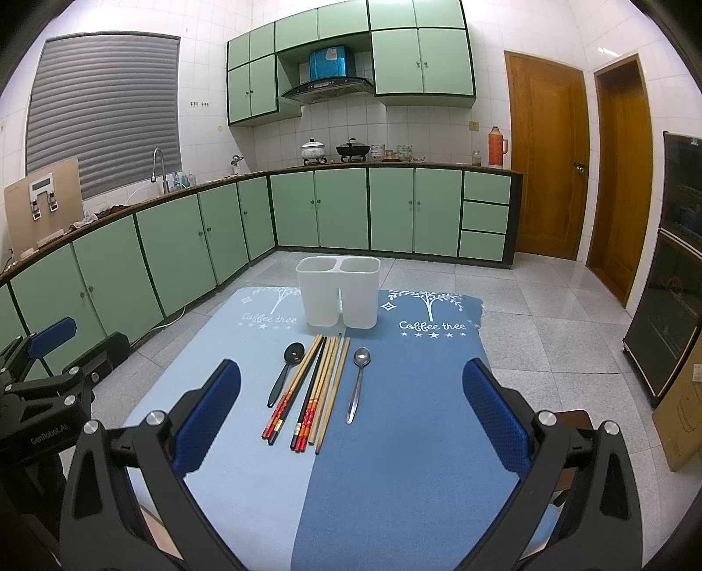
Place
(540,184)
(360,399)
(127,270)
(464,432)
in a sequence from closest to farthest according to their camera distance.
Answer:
(464,432)
(360,399)
(127,270)
(540,184)

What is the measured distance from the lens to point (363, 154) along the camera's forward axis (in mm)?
2141

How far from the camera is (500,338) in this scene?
1.21m

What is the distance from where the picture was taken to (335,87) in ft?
5.81

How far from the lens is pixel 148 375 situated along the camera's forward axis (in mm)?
1030

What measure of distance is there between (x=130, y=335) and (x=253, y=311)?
120.8 centimetres

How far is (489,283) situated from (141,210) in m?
2.27

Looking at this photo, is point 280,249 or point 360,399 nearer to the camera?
point 360,399

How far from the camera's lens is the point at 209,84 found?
176.0 centimetres

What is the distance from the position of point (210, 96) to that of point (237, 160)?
77.8 cm

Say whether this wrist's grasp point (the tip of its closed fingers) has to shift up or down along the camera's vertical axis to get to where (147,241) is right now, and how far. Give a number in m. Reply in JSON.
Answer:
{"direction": "up", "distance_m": 0.298}

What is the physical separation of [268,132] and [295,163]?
1.674ft

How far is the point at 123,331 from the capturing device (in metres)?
1.09

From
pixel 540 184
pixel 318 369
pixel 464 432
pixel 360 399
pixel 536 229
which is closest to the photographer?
pixel 464 432

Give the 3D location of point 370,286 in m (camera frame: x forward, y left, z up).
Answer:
(0.471, -0.032, 0.001)

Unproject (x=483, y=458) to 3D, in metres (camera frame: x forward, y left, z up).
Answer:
(0.252, -0.162, -0.211)

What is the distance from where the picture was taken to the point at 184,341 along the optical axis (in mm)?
1286

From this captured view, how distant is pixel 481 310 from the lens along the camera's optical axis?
23.88 inches

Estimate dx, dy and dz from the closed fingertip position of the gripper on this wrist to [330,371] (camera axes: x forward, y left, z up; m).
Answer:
(0.282, 0.036, -0.097)

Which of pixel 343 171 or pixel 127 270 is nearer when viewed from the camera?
pixel 127 270

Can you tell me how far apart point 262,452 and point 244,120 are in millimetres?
2774

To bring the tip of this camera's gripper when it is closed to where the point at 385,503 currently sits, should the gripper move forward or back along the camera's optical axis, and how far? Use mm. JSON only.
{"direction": "forward", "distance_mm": 90}

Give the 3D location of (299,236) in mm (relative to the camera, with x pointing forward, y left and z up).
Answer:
(2403, 480, 468)

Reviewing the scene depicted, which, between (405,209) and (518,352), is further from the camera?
(405,209)

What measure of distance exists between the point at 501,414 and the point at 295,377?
370 millimetres

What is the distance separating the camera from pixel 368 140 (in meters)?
2.29

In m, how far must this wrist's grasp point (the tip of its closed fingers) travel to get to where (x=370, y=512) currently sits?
0.22
